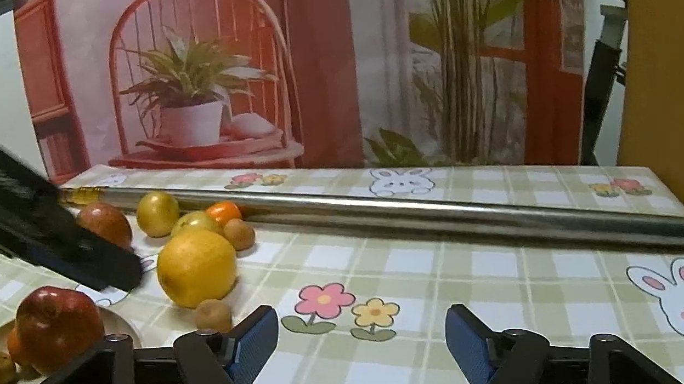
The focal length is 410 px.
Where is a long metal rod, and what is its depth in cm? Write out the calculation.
Position in the image: (415, 217)
Opposite edges: (492, 239), (494, 204)
Apparent span = √((494 − 492)² + (239 − 204)²) = 35 px
Physical span ≈ 2.9 cm
Distance from the camera = focal length × physical span / apparent span = 410 × 2.9 / 35 = 34.0 cm
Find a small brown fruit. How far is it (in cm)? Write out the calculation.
Position in the image: (236, 227)
Opposite edges: (229, 221), (251, 246)
Apparent span = √((251 − 229)² + (246 − 221)²) = 33 px
Physical span ≈ 2.9 cm
Distance from the camera = focal length × physical span / apparent span = 410 × 2.9 / 33 = 36.0 cm
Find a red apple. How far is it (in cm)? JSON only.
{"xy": [58, 324], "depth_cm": 18.7}
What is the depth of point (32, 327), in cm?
18.0
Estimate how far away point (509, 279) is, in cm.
28.1
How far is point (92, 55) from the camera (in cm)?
68.2
